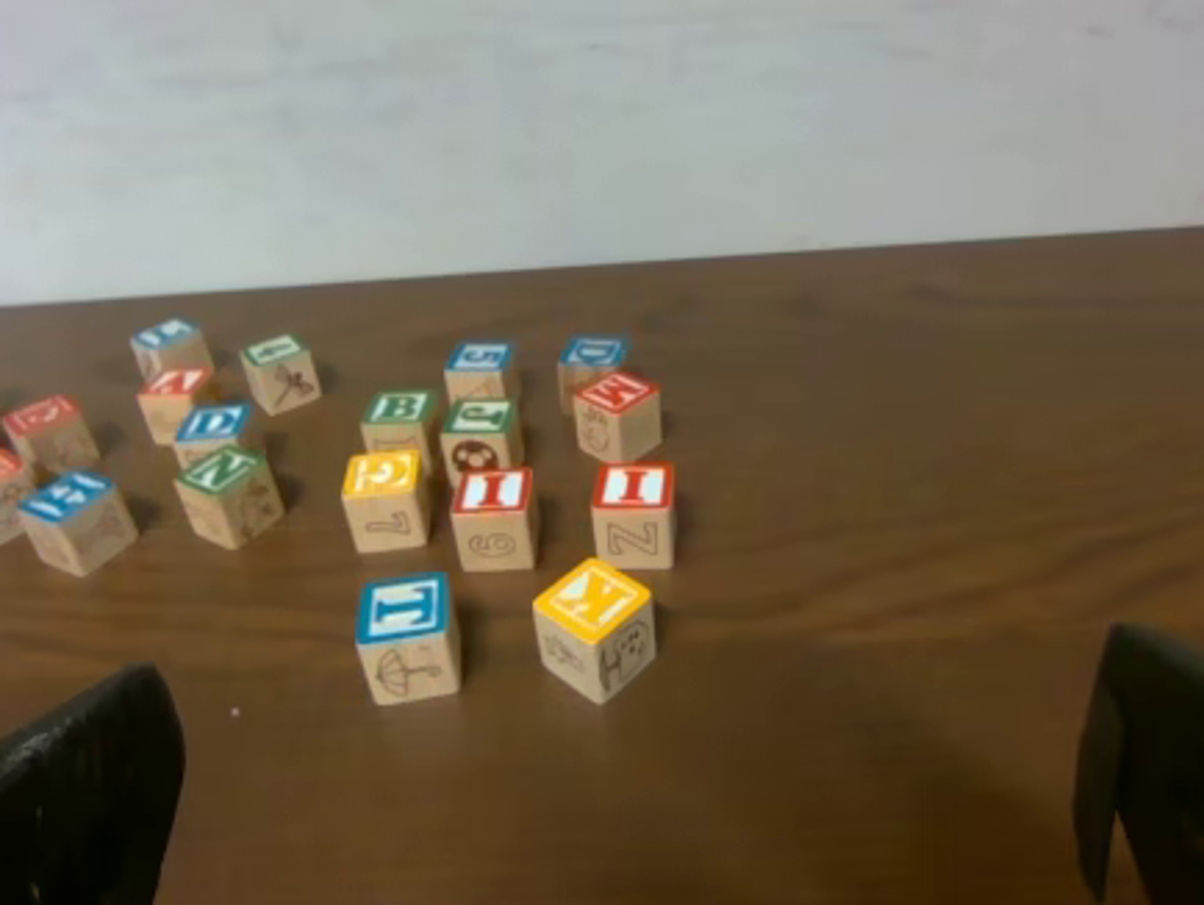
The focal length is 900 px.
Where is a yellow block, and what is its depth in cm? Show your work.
Location: (595, 598)
Edge pixels: (562, 624), (623, 576)
Size in the image = √((623 - 562)² + (624 - 576)²) = 78 px
True size ≈ 2.7 cm
Distance = focal length × true size / size in the image = 900 × 2.7 / 78 = 31.2 cm
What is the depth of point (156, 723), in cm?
9.0
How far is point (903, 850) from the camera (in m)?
0.253
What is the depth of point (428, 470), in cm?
41.2
